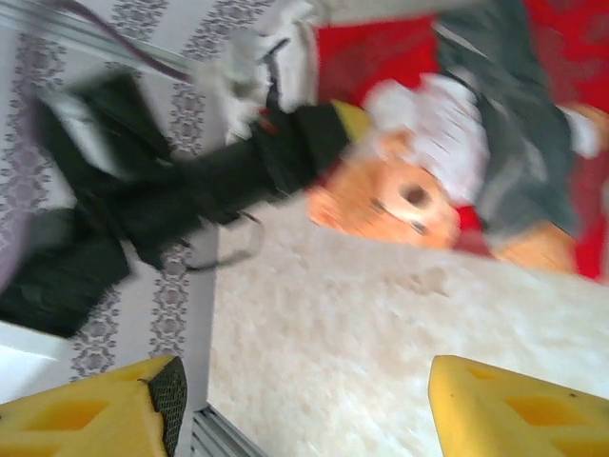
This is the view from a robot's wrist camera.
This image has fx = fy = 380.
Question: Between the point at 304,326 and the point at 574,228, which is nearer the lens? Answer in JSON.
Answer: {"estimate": "point at 574,228"}

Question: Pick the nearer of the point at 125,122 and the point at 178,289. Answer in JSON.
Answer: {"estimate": "point at 125,122"}

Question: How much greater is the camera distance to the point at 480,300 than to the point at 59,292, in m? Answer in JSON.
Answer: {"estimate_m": 0.086}

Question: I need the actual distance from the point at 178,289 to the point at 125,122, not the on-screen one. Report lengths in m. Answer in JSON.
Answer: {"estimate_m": 0.618}

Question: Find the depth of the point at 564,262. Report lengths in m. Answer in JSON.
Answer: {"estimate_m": 0.241}

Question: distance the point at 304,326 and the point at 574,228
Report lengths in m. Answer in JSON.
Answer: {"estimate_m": 0.343}

